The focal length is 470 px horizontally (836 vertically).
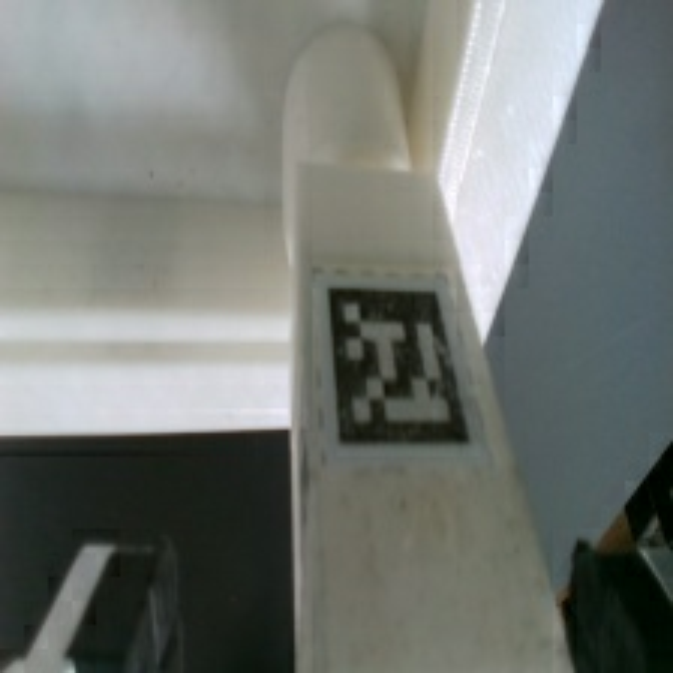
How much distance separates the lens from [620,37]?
5.38 inches

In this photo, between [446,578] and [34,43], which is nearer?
[446,578]

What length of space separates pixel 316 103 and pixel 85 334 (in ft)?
0.235

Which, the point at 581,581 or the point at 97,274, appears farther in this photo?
the point at 97,274

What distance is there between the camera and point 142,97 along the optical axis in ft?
0.415

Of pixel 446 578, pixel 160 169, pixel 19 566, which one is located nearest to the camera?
pixel 446 578

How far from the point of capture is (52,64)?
120 millimetres

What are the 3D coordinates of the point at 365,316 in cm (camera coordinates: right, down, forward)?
(0.4, -0.1, 8.3)

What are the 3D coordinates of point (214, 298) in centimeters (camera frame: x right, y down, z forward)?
(-3.5, -0.5, 13.2)

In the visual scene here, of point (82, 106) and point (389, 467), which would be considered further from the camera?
point (82, 106)

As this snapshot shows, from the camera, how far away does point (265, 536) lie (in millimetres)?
251

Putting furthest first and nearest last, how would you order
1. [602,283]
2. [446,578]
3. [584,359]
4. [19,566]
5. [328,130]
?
1. [19,566]
2. [584,359]
3. [602,283]
4. [328,130]
5. [446,578]

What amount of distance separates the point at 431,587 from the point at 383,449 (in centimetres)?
1.4

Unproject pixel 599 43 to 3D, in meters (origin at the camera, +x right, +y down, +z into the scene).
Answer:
(0.074, -0.046, 0.137)

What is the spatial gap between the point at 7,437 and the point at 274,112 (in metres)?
0.140

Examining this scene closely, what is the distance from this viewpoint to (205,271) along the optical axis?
135 mm

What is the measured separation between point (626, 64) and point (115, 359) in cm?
15.6

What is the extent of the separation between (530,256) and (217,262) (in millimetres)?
111

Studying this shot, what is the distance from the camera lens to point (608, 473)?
0.260 m

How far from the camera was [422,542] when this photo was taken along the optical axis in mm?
64

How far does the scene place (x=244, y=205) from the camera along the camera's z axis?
0.479ft

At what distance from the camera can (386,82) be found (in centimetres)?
12.2
